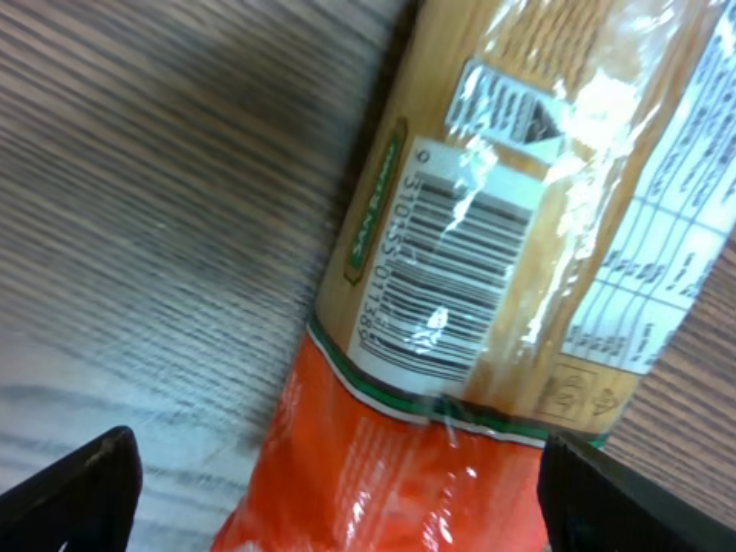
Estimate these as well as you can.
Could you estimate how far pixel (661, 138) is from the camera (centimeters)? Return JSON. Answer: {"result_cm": 9.8}
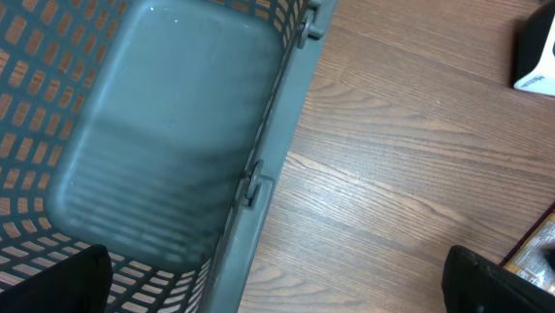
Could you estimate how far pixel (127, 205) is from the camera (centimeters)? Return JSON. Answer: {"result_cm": 41.0}
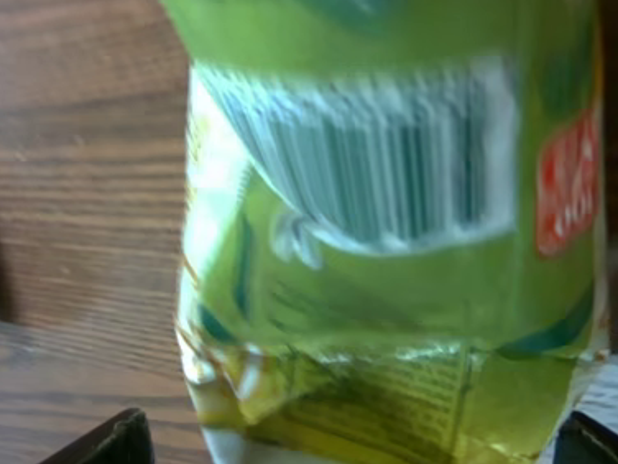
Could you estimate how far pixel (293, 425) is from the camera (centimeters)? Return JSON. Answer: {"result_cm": 8.5}
